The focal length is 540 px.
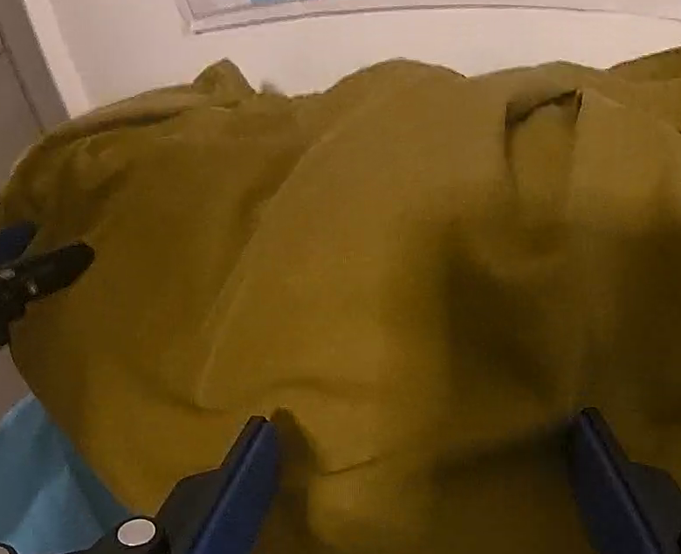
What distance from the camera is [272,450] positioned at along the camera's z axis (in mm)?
107

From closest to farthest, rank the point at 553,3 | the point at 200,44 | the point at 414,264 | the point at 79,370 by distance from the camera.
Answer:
the point at 414,264, the point at 79,370, the point at 553,3, the point at 200,44

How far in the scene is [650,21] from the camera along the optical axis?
172mm

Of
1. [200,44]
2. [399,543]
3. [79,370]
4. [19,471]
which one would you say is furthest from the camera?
[200,44]

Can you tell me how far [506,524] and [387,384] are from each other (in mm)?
37

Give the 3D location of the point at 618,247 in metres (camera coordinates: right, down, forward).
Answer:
(0.058, -0.007, 0.103)

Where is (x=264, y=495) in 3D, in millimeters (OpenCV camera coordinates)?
(-16, 42, 99)

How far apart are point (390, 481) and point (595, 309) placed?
0.054m

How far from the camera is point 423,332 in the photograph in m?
0.113

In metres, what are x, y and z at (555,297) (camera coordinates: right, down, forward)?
(0.043, 0.004, 0.104)

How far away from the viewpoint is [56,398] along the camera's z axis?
0.166 m

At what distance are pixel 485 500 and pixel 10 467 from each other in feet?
0.887

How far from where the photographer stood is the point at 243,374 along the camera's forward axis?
0.427 ft

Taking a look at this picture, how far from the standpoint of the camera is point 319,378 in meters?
0.117

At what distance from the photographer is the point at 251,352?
13.1 cm

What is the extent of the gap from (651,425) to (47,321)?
20.3cm

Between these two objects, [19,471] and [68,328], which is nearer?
[68,328]

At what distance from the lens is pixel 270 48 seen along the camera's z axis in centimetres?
39.1

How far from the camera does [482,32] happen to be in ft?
0.793

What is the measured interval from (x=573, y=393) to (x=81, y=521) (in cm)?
21.6

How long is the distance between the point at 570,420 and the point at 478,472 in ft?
0.068

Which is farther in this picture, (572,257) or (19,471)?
(19,471)

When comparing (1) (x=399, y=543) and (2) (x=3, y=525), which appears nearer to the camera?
(1) (x=399, y=543)
